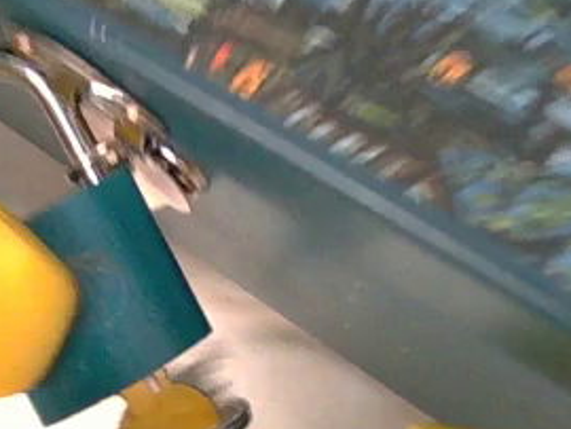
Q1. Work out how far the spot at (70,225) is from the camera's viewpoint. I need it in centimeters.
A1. approx. 9.7 cm

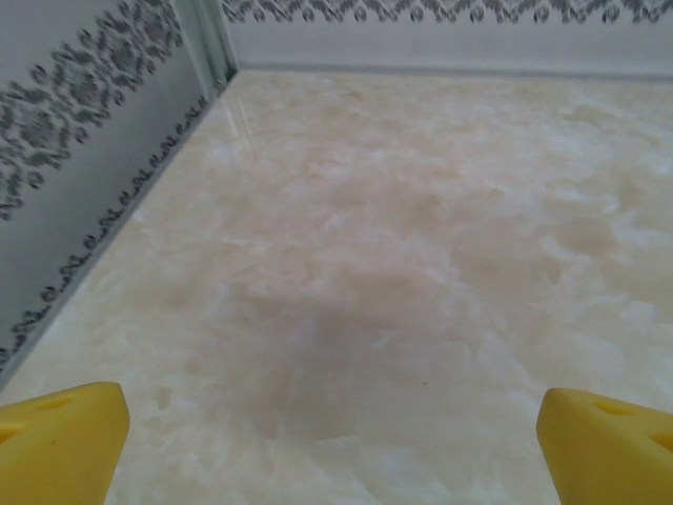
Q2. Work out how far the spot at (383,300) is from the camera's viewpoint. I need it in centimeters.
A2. approx. 27.0 cm

